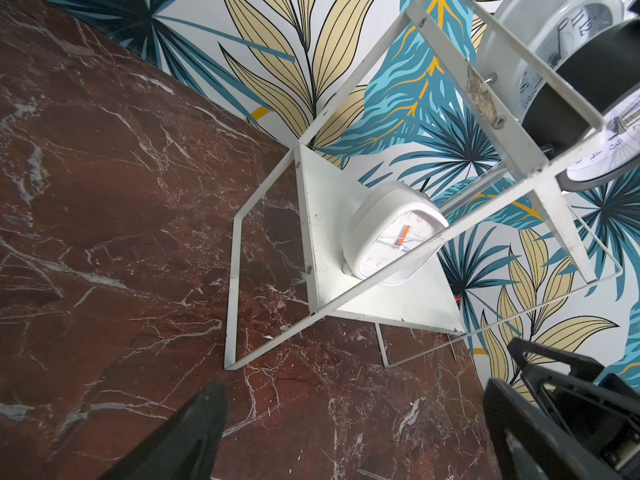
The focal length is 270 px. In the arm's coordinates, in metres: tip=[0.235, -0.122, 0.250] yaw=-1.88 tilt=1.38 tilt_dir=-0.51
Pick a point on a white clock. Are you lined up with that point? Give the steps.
White clock: pixel (397, 219)
Going straight down, the gripper lands at: (132, 476)
Gap right in the picture ≈ 0.054 m
Gap up in the picture ≈ 0.141 m
Picture right, in the arm's axes = (cos(yaw), sin(yaw)) = (cos(-1.88), sin(-1.88)) = (-0.304, -0.953)
Picture up, in the arm's axes = (-sin(yaw), cos(yaw)) = (0.953, -0.304)
Move = gap right * picture right + gap up * picture up = 0.054 * (-0.304, -0.953) + 0.141 * (0.953, -0.304) = (0.118, -0.094) m
New position = tip + move = (0.235, -0.122) + (0.118, -0.094) = (0.353, -0.216) m
Length of the move = sqrt(0.118^2 + (-0.094)^2) = 0.151 m
Lined up (within 0.02 m)? 0.151 >= 0.02, so no
